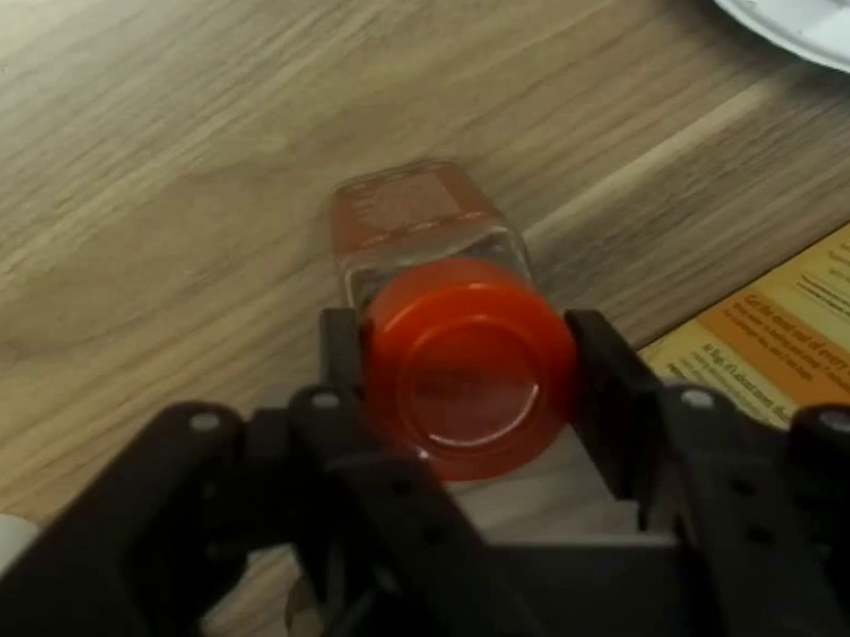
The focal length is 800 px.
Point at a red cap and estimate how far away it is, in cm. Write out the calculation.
Pixel: (467, 336)
Edges: (378, 293), (553, 437)
Size in pixels = sqrt((553 - 378)^2 + (437 - 293)^2) = 227 px
Actual size: about 4.5 cm
Depth = focal length * actual size / size in pixels = 800 * 4.5 / 227 = 15.9 cm
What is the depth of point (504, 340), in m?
0.153
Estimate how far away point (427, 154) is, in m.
0.250
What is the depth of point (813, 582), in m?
0.080
